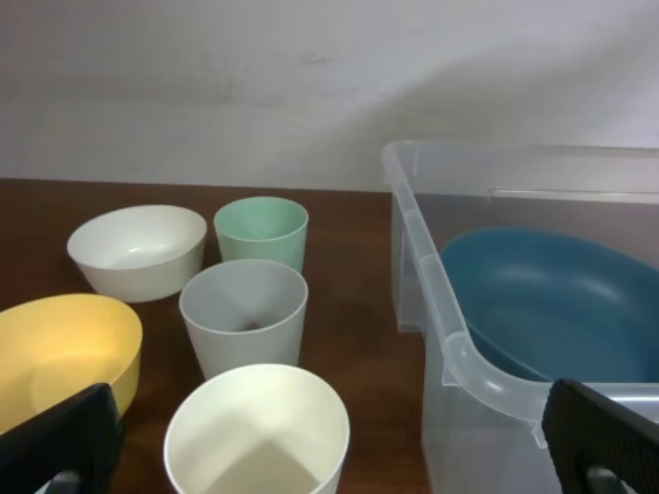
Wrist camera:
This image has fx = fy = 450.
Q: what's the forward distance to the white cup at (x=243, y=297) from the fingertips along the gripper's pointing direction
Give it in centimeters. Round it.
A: 19 cm
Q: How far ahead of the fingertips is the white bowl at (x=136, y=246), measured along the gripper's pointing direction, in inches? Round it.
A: 13 in
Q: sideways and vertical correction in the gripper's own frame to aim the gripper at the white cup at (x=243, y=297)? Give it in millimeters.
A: 66 mm to the left, 96 mm down
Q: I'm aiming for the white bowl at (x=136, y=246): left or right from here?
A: left
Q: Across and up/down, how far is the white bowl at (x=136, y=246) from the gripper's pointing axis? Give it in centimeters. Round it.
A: 21 cm to the left, 12 cm down
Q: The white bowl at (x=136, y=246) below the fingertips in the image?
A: no
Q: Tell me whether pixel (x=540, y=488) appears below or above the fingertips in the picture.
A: below
